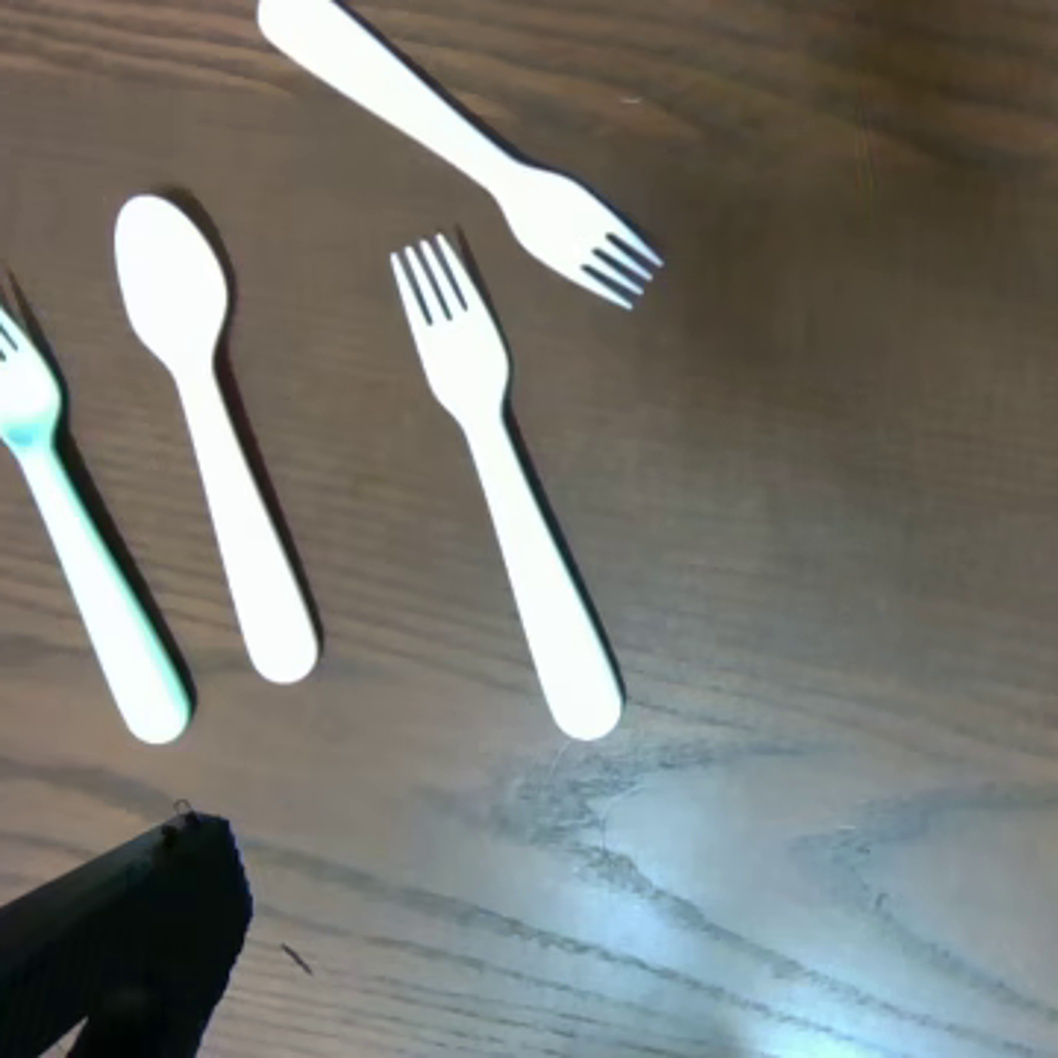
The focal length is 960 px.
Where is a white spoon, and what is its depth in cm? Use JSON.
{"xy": [174, 283], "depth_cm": 30.9}
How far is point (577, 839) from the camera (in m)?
0.30
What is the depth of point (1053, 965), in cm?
29.0
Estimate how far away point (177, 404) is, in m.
0.31
